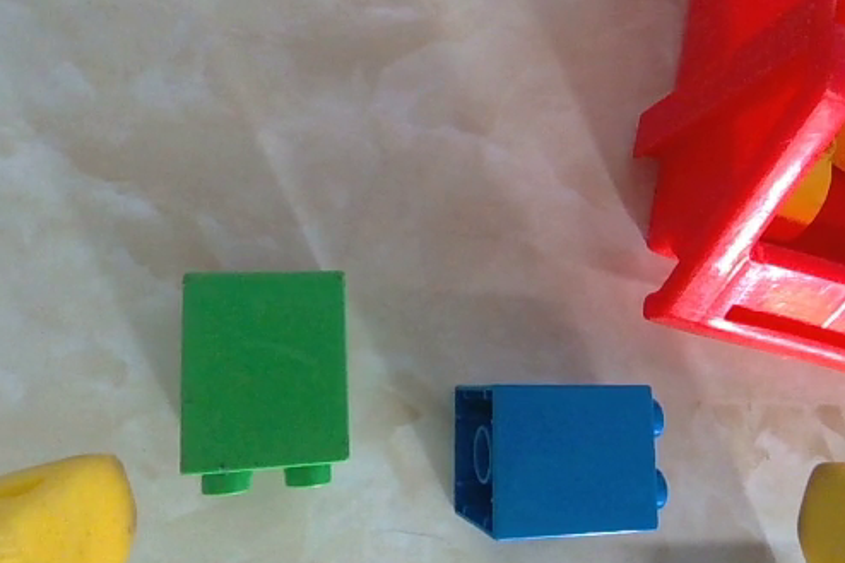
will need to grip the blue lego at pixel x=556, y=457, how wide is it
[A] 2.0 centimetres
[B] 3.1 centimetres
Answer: [B] 3.1 centimetres
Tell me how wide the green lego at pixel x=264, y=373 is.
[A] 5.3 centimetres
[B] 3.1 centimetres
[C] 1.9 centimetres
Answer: [B] 3.1 centimetres
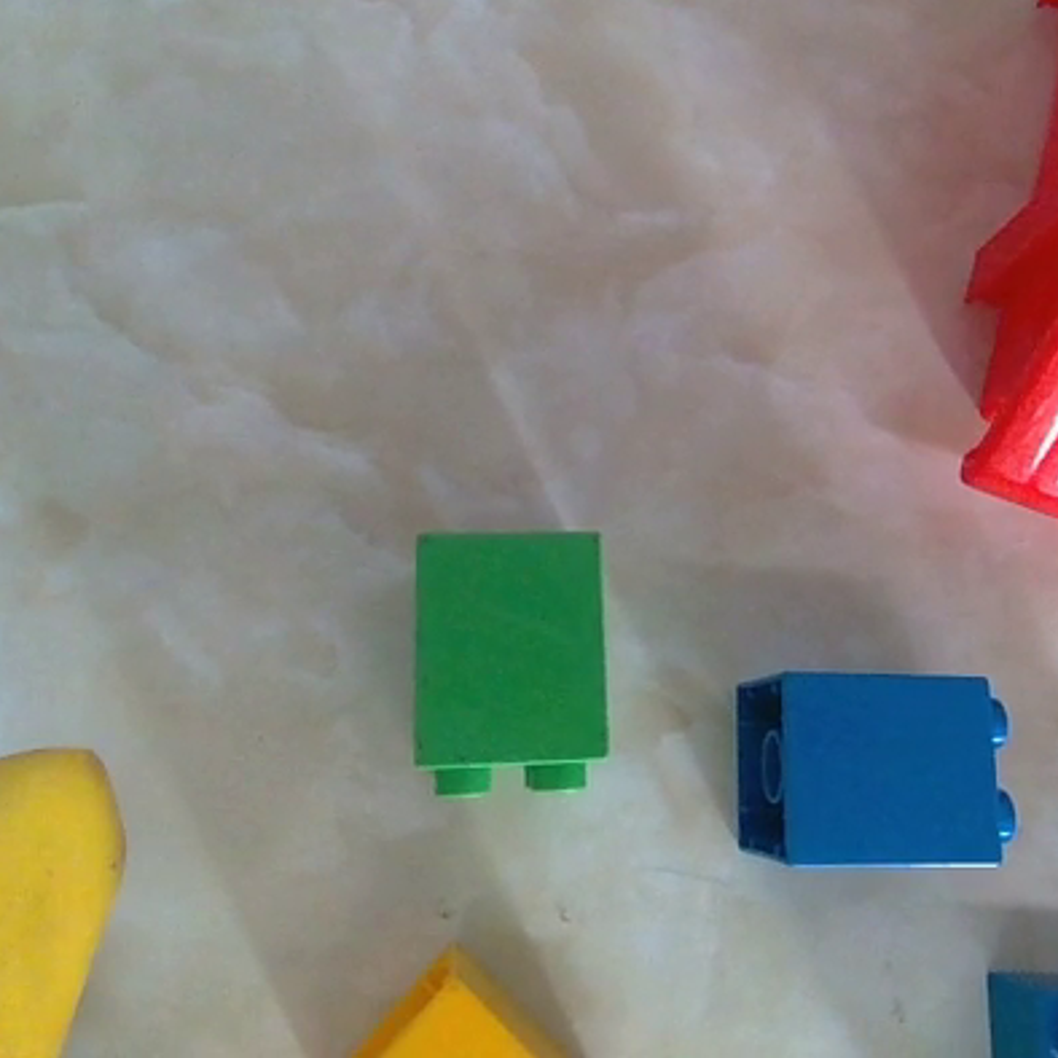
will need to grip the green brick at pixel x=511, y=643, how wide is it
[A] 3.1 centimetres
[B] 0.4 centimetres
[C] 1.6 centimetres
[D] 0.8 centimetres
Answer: [A] 3.1 centimetres
